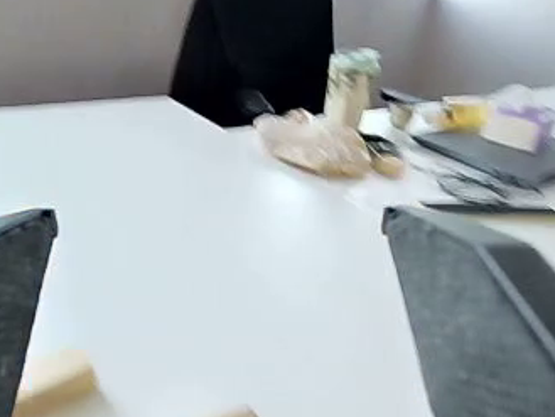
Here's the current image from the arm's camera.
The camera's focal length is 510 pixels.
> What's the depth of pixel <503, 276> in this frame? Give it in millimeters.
around 69mm
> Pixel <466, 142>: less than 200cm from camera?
yes
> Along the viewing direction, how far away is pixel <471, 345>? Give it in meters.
around 0.074m
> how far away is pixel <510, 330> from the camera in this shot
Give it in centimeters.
around 6.6cm
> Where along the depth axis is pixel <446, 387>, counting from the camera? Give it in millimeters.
around 81mm
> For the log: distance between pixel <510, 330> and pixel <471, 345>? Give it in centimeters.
around 0.9cm
